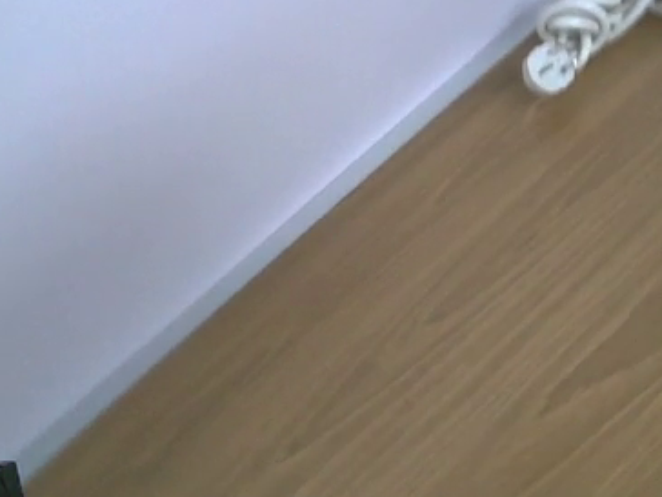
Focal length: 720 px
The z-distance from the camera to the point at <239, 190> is 19.2 in.
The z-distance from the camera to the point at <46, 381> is 19.1 in.
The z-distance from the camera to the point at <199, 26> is 15.6 in.
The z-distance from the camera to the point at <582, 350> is 16.0 in.
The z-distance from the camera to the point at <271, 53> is 17.2 in.
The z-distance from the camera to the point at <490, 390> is 16.3 in.
